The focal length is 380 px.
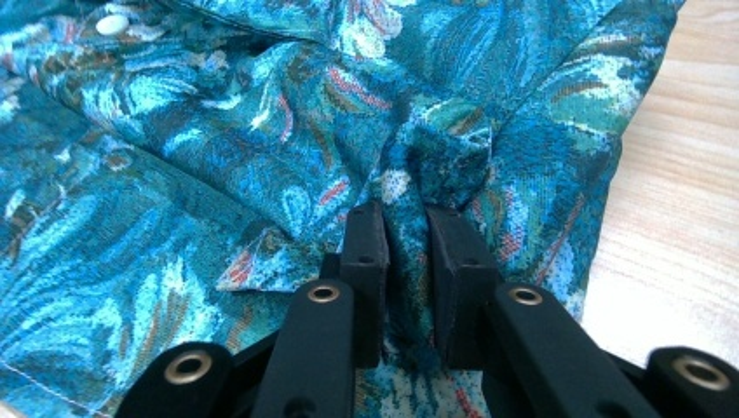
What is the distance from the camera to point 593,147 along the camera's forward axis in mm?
90

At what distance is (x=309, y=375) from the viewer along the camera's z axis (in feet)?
0.162

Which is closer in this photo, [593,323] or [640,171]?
[593,323]

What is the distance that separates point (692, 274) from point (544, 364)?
3.44 inches

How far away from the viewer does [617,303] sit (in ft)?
0.338

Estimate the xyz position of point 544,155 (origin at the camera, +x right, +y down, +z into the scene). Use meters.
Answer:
(0.042, -0.013, 0.091)

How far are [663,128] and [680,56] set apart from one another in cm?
4.4

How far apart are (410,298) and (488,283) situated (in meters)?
0.020

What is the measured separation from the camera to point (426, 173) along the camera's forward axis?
0.095m

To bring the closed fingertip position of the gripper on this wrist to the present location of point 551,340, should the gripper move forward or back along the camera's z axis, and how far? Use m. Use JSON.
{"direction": "back", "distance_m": 0.057}

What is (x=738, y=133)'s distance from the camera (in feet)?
0.430

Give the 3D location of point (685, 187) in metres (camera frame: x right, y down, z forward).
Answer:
(0.102, -0.007, 0.121)

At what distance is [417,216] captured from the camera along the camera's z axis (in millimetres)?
91

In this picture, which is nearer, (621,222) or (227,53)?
(621,222)

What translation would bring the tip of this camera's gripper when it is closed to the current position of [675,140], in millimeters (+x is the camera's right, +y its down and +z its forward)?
(99, -31, 19)

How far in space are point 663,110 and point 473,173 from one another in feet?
0.327

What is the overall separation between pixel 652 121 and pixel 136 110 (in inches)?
7.49

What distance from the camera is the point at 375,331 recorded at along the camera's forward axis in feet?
0.236

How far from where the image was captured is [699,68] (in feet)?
0.490

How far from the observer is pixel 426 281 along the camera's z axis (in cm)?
8.3

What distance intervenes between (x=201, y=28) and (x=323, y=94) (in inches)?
3.45

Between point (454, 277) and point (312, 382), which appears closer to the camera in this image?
point (312, 382)

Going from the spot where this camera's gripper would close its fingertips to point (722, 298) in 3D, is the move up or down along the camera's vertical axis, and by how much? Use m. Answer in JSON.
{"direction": "down", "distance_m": 0.018}

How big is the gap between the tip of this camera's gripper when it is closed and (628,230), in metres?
0.070

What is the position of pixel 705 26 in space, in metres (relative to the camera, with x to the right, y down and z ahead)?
(0.145, -0.078, 0.163)

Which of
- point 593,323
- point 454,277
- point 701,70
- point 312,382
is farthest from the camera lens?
point 701,70

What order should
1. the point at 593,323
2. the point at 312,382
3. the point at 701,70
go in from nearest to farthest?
the point at 312,382 < the point at 593,323 < the point at 701,70
